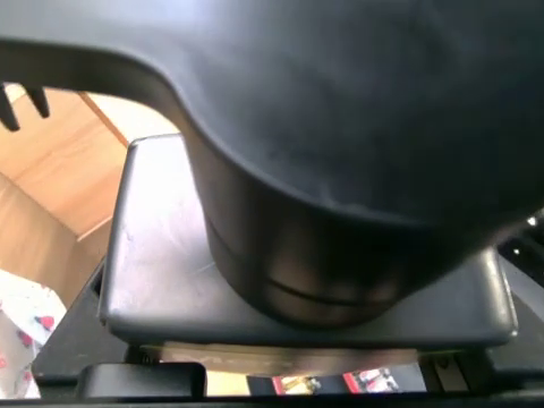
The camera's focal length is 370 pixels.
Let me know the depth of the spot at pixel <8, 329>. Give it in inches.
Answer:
21.3 in
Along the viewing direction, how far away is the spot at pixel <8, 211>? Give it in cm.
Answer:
69.2 cm
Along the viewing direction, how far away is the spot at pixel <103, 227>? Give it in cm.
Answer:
85.8 cm
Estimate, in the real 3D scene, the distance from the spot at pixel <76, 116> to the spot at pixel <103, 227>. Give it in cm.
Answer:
26.6 cm
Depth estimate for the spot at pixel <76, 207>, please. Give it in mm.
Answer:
834 mm
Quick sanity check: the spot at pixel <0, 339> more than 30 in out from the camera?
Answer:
No
